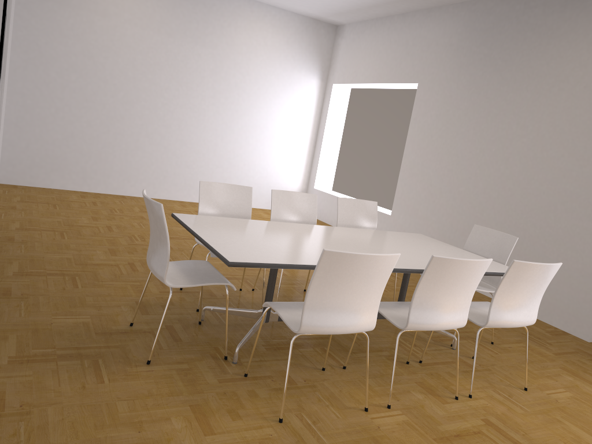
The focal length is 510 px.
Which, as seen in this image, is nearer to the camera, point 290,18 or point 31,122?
point 31,122

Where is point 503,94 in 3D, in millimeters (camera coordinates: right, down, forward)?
(2421, -1364, 5989)

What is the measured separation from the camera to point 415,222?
7092 mm

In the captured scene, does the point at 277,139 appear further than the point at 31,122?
Yes

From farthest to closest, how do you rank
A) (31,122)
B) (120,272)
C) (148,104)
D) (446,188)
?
(148,104)
(31,122)
(446,188)
(120,272)

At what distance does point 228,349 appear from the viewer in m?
3.33

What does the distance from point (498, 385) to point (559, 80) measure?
11.3ft

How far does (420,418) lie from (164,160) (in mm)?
6542

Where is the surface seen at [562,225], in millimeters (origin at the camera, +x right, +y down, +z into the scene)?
(2707, 147, 5212)

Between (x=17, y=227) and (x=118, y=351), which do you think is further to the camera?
(x=17, y=227)

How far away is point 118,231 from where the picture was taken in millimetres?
5864

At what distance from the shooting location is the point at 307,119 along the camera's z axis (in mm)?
9473

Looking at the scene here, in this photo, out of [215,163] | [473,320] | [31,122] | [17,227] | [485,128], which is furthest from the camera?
[215,163]

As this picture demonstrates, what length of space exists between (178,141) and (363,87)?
330 cm

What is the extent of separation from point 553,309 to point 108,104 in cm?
663

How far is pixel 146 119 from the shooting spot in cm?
815

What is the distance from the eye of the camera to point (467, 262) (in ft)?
9.41

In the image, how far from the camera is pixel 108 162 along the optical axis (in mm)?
8026

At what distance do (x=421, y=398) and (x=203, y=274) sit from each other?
60.6 inches

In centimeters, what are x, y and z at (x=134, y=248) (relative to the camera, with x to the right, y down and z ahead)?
(-166, 39, 528)

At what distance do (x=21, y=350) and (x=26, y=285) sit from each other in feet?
3.53

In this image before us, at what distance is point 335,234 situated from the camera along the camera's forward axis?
13.3 ft

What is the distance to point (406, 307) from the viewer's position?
130 inches
